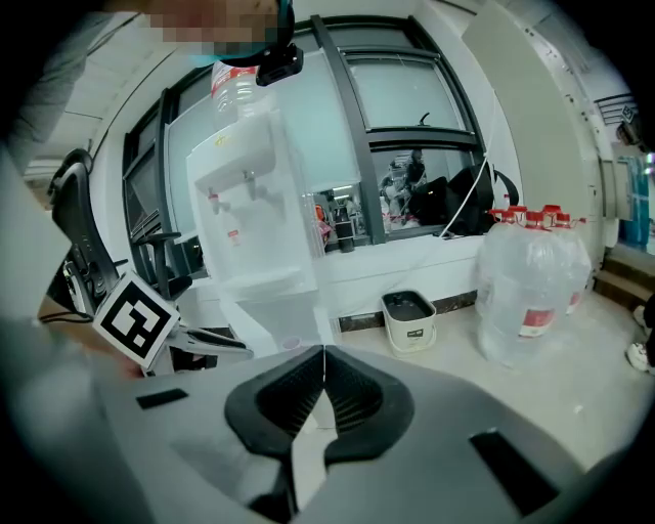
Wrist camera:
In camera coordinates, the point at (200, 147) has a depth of 27.5 cm.
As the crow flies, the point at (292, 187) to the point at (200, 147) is 28.6 cm.
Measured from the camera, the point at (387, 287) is 65.8 cm away.
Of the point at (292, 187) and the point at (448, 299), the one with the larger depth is the point at (448, 299).
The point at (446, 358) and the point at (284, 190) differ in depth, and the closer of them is the point at (284, 190).
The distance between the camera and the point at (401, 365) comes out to 7.4 cm.
